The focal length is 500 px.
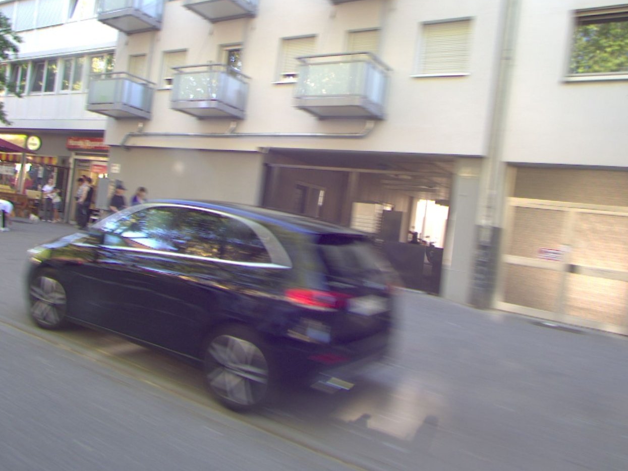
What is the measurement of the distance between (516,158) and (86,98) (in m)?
15.0

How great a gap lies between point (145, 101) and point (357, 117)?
24.4ft

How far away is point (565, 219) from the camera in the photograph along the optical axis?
9.92m

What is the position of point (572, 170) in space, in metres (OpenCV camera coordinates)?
(5.05, -1.22, 9.86)

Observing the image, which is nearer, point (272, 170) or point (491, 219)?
point (491, 219)

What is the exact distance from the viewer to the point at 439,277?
11.0 meters

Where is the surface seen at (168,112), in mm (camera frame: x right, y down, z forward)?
(-4526, -3674, 15217)

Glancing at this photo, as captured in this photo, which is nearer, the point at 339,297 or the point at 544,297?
the point at 339,297

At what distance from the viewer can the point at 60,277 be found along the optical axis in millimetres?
5279

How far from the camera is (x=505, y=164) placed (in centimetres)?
1028

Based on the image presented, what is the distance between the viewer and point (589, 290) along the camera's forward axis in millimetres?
9677

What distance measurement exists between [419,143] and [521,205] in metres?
2.43

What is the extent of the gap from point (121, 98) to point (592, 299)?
43.0 ft

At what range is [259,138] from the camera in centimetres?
1322

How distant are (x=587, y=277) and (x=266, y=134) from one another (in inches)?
314

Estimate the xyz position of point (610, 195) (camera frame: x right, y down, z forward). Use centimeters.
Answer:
(556, -73, 949)

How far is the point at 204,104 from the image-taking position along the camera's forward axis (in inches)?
504

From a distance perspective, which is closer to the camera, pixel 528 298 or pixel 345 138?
pixel 528 298

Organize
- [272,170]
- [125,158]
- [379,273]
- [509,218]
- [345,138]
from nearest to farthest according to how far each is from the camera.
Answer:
[379,273]
[509,218]
[345,138]
[272,170]
[125,158]

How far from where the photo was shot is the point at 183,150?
49.4 ft

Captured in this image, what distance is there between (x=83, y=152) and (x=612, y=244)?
58.0 feet

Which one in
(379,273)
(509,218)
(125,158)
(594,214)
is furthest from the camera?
(125,158)

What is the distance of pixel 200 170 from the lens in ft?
48.3
